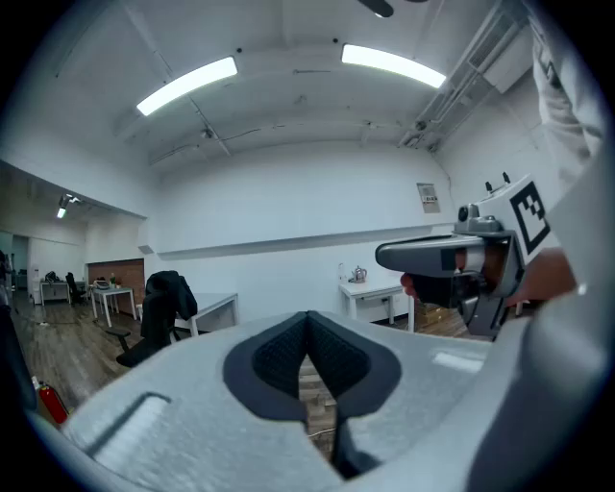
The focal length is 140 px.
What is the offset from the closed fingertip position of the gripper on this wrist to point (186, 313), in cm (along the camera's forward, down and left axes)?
(80.6, 52.3, 99.1)

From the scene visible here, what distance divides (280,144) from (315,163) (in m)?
0.732

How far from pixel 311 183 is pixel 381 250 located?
2187mm

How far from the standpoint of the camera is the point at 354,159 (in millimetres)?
2172

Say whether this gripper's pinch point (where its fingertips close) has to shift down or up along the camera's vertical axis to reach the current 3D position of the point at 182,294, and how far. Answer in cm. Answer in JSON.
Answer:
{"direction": "down", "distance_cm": 37.3}

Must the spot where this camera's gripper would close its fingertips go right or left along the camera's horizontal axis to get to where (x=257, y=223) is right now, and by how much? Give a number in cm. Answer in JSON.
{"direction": "left", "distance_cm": 74.4}

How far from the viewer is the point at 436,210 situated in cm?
211.0

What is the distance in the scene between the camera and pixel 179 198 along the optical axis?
6.868ft

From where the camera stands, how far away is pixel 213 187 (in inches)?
83.03

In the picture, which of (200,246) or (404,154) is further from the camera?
(404,154)

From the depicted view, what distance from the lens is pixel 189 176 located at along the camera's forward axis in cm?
214.1

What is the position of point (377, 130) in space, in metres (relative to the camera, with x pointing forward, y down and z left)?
(1.950, -1.913, -1.176)

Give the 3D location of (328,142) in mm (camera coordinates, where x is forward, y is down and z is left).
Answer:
(2204, -1737, -356)

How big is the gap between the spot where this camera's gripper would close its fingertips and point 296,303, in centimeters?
213.5

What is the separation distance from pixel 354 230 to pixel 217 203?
2168 millimetres

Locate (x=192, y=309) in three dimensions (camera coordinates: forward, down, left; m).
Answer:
(1.013, 0.586, 1.005)

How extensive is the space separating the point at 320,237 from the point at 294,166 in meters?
1.203

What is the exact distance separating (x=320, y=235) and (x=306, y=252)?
0.324 m

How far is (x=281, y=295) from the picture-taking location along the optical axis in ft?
6.819

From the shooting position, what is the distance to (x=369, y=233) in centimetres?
214.5

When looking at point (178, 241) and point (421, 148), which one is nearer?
point (178, 241)

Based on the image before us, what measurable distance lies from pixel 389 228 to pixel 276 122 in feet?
7.663

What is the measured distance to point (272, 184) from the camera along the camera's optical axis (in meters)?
2.111

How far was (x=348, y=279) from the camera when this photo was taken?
6.830ft

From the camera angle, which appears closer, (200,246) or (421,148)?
(200,246)
